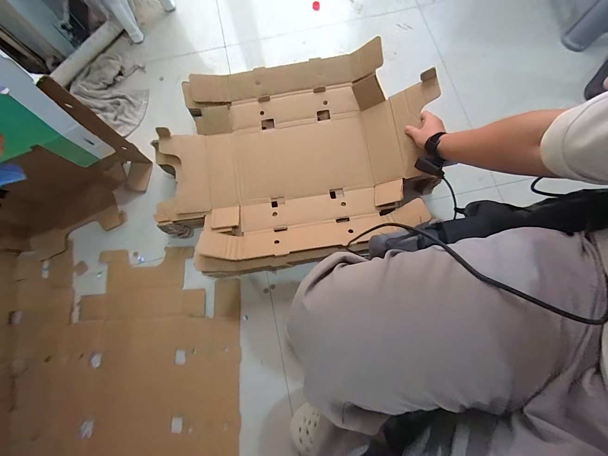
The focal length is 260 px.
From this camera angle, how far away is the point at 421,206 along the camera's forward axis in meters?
0.67

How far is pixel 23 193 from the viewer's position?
0.88 m

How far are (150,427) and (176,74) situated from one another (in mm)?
1252

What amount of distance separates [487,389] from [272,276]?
1.983ft

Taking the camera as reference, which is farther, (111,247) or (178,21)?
(178,21)

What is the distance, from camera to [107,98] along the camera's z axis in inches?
41.05

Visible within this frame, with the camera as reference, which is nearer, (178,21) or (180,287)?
(180,287)

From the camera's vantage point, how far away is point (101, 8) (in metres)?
1.15

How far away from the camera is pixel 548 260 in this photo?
28.8 cm

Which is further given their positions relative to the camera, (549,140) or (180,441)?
(180,441)

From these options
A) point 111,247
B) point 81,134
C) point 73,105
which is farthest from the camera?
point 111,247

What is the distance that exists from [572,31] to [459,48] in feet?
1.47

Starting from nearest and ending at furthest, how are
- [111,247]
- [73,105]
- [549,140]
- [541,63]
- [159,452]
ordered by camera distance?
[549,140]
[73,105]
[159,452]
[111,247]
[541,63]

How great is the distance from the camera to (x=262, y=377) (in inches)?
28.38

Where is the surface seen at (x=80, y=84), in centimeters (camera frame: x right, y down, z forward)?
(-90.9, -58.4, 106.0)

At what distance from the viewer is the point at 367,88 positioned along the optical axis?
0.76 metres

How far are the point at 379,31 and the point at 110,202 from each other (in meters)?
1.33

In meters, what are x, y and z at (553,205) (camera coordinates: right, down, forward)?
(0.341, -0.031, 0.356)

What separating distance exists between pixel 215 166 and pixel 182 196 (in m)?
0.13

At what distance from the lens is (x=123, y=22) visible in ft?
3.54

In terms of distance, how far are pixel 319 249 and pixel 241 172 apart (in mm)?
354

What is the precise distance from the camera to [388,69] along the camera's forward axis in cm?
105.8

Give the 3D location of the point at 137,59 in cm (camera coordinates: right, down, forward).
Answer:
(-70.5, -71.5, 110.5)
